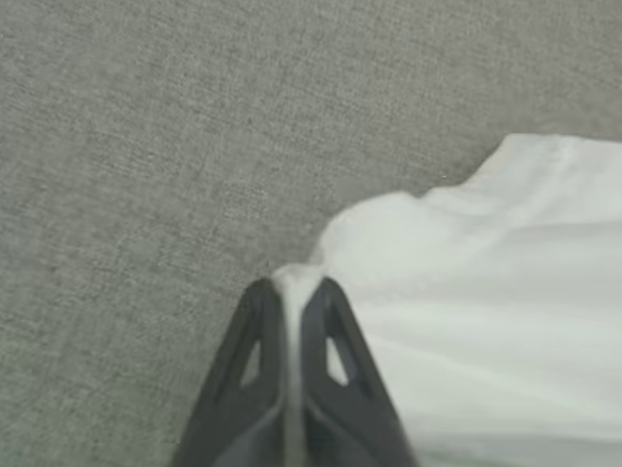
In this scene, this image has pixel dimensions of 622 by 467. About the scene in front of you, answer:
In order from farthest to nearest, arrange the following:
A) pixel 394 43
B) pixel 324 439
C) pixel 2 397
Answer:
pixel 394 43 > pixel 2 397 > pixel 324 439

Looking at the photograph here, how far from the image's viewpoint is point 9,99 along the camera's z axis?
154 millimetres

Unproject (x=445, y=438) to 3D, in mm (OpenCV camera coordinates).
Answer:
(26, 41, 134)

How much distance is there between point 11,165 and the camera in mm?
147

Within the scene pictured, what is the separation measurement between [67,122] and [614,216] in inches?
5.34

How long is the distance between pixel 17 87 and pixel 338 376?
0.11 m

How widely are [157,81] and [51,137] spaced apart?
31 millimetres

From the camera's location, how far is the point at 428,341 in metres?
0.14

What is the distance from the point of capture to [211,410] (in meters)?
0.08

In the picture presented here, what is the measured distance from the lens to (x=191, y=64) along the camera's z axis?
175 millimetres

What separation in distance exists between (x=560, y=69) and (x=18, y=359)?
17.7cm

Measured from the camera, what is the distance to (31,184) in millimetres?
146

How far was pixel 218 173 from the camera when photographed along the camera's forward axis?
0.16 m

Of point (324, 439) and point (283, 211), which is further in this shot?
point (283, 211)

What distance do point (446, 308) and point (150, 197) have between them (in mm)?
70

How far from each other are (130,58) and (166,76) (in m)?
0.01

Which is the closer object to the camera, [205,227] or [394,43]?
[205,227]

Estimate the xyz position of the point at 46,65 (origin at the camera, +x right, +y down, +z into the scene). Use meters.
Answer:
(-0.065, -0.041, 0.162)

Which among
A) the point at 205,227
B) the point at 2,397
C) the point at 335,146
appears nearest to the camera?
the point at 2,397

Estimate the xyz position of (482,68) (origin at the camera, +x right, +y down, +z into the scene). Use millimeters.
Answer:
(51, -49, 206)

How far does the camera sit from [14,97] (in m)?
0.15

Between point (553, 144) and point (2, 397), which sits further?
point (553, 144)

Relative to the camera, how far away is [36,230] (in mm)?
142
